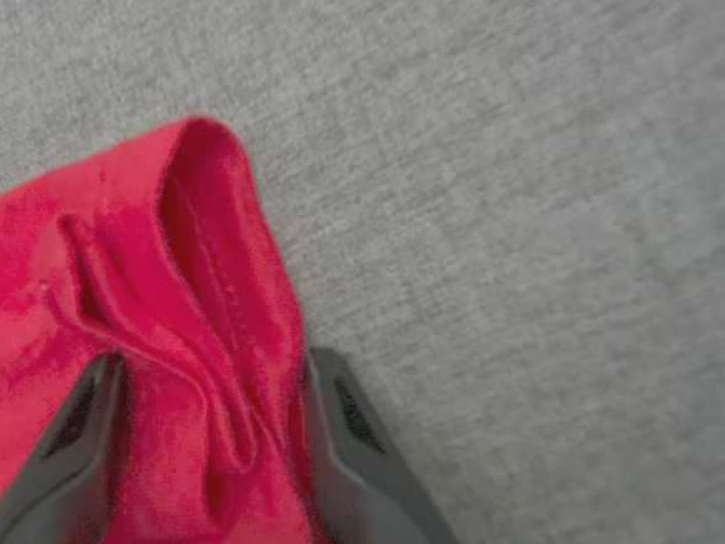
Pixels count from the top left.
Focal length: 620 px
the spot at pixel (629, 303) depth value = 0.087 meters
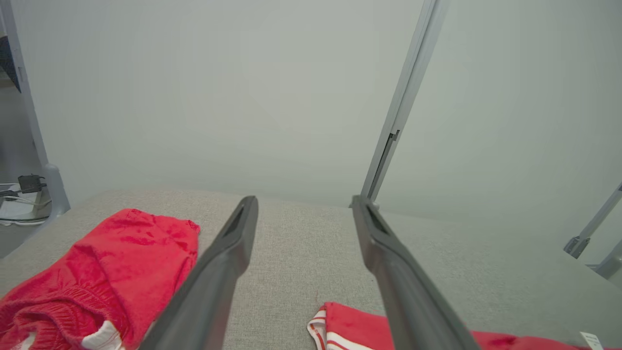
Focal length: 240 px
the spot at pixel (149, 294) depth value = 0.208 meters
